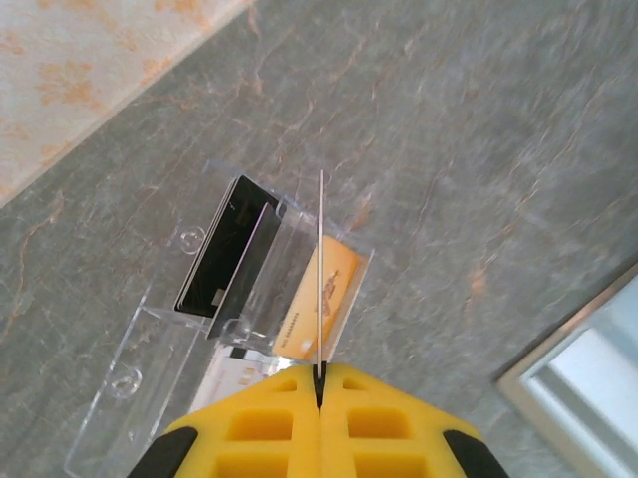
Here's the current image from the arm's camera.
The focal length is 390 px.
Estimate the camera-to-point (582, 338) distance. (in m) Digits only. 0.254
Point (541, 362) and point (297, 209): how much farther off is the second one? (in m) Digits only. 0.069
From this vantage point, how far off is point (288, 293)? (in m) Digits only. 0.315
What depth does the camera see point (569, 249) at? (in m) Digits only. 0.273
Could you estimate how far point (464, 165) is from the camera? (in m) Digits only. 0.304
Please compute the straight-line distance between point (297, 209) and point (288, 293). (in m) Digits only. 0.070
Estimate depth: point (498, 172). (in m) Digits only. 0.297
